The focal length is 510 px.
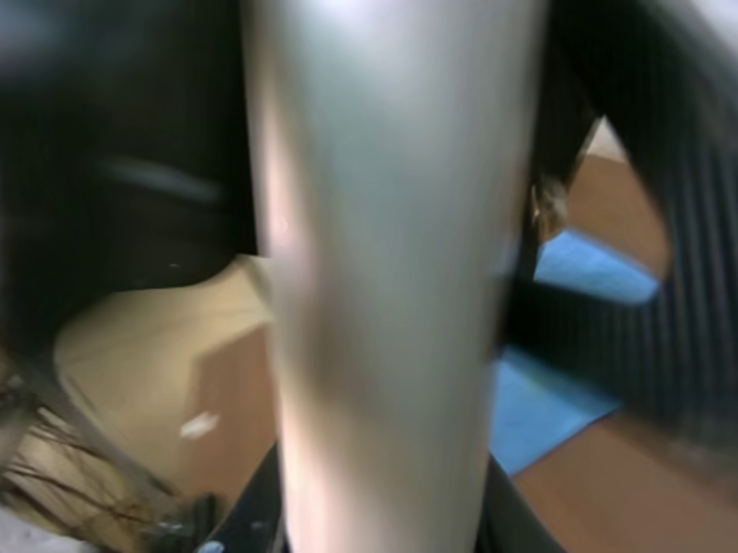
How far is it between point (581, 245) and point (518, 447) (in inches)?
13.10

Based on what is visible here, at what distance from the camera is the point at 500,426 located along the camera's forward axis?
489mm

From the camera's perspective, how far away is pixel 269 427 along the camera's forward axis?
640mm

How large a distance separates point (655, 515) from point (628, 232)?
1.303 feet

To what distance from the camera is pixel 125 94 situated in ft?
0.224

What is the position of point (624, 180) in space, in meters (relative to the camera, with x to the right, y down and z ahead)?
(0.392, -0.147, 0.763)

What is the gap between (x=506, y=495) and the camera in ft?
0.242

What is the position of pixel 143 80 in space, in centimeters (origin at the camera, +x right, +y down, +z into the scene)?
(-3.0, -2.6, 6.7)

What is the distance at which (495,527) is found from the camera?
68 millimetres

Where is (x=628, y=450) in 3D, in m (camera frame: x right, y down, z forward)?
(0.218, 0.147, 0.417)

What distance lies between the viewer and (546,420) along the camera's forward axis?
0.474m

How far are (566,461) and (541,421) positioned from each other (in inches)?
1.91

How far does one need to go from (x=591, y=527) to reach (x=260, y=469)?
0.387 meters

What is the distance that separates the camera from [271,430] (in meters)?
0.631

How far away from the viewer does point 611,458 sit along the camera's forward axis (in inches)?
16.44

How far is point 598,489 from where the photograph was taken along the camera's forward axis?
1.314ft
